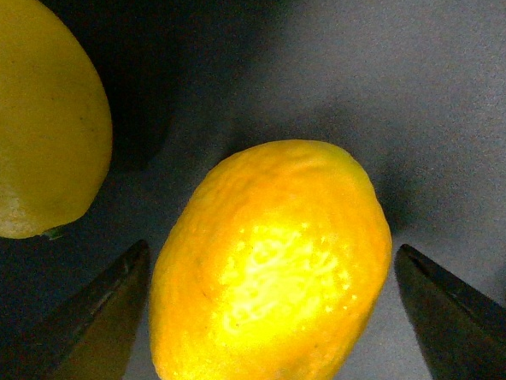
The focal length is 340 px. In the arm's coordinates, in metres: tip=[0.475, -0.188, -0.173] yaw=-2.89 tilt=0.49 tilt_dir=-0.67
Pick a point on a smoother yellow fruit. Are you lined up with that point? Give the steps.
Smoother yellow fruit: at (31, 115)
Spot straight below the gripper: (271, 255)
Gap right in the picture ≈ -0.054 m
Gap up in the picture ≈ 0.039 m
Picture right, in the arm's axes = (cos(yaw), sin(yaw)) = (cos(-2.89), sin(-2.89)) = (-0.969, -0.249)
Picture up, in the arm's axes = (-sin(yaw), cos(yaw)) = (0.249, -0.969)
Move = gap right * picture right + gap up * picture up = -0.054 * (-0.969, -0.249) + 0.039 * (0.249, -0.969) = (0.062, -0.024) m
Goal = tip + move = (0.475, -0.188) + (0.062, -0.024) = (0.537, -0.212) m
Length of the move = sqrt(0.062^2 + (-0.024)^2) = 0.066 m
Lined up (within 0.02 m)? 0.066 >= 0.02, so no
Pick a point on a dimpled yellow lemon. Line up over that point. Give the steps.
Dimpled yellow lemon: at (270, 227)
Spot straight below the gripper: (271, 255)
Gap right in the picture ≈ 0.006 m
Gap up in the picture ≈ 0.017 m
Picture right, in the arm's axes = (cos(yaw), sin(yaw)) = (cos(-2.89), sin(-2.89)) = (-0.969, -0.249)
Picture up, in the arm's axes = (-sin(yaw), cos(yaw)) = (0.249, -0.969)
Move = gap right * picture right + gap up * picture up = 0.006 * (-0.969, -0.249) + 0.017 * (0.249, -0.969) = (-0.002, -0.018) m
Goal = tip + move = (0.475, -0.188) + (-0.002, -0.018) = (0.473, -0.206) m
Length of the move = sqrt((-0.002)^2 + (-0.018)^2) = 0.018 m
Lined up before moving (within 0.02 m)? 0.018 < 0.02, so yes
